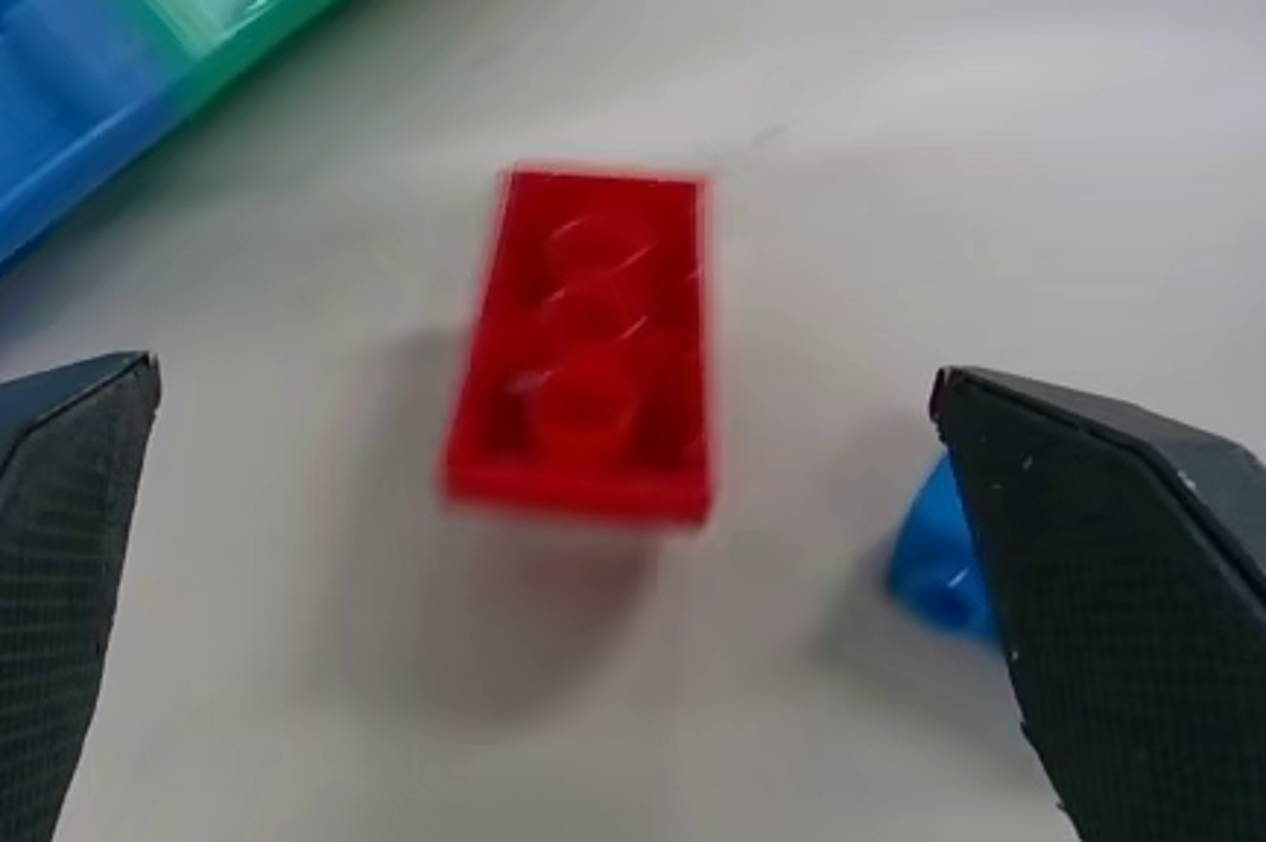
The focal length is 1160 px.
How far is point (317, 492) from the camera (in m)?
0.161
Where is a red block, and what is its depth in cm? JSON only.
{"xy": [589, 346], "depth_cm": 15.2}
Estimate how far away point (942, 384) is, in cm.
10.6
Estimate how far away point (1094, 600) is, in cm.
7.8
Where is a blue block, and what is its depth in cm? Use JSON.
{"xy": [937, 545], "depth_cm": 13.5}
